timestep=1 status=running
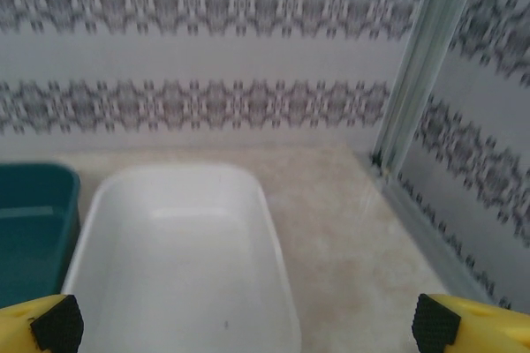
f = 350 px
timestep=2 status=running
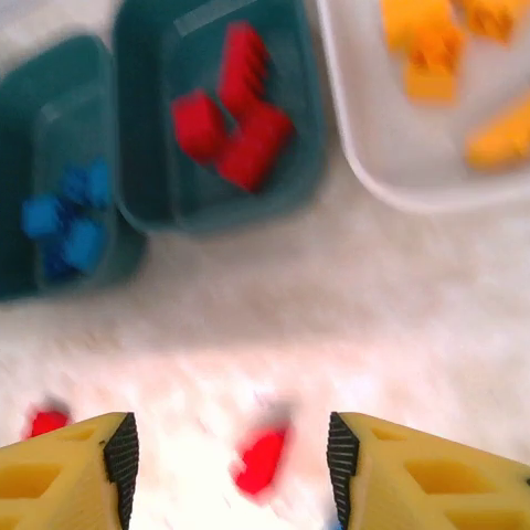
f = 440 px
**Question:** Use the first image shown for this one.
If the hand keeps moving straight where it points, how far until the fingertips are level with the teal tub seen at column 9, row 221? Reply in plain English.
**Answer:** That'd be 25 centimeters.

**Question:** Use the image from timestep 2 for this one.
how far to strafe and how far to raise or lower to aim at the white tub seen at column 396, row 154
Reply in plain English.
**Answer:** 12 centimeters to the right and 1 centimeter up to line up with the white tub seen at column 396, row 154.

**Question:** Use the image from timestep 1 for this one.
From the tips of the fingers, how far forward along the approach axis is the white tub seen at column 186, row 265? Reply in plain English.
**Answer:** Roughly 21 centimeters.

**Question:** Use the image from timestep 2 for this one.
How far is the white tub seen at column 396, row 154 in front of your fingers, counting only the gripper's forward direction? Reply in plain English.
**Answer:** The white tub seen at column 396, row 154: 25 centimeters.

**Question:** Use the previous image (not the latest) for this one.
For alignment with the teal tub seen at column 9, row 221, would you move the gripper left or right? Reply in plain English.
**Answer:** I'm going with left.

